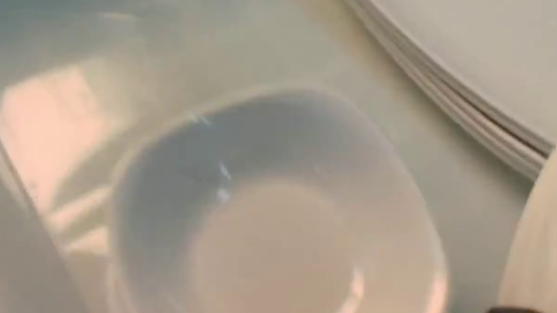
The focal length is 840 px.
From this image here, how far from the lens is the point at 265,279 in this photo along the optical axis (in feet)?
1.095

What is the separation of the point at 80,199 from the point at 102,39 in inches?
3.93

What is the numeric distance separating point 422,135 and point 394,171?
0.117 metres

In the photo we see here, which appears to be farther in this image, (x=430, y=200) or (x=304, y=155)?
(x=430, y=200)

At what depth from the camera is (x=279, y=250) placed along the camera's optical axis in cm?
33.9

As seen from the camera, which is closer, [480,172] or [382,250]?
[382,250]

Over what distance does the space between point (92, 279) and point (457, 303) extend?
0.576ft

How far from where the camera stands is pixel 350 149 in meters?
0.339

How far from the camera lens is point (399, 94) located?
45.4 centimetres

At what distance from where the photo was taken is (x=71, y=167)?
1.427 ft

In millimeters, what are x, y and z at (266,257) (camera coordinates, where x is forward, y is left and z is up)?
(338, 5, -41)

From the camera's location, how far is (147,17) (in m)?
0.479

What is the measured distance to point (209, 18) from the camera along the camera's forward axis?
1.570 feet

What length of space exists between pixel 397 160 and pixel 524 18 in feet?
0.426

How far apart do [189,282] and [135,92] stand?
15.7 cm

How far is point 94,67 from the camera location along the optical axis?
0.463m

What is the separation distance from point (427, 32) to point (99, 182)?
18.2 centimetres

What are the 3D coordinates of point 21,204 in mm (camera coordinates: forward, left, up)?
(416, 128, -24)

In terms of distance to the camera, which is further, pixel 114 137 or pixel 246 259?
pixel 114 137

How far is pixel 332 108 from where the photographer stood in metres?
0.340

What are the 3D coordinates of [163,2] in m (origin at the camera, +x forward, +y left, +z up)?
(0.483, 0.067, 0.090)
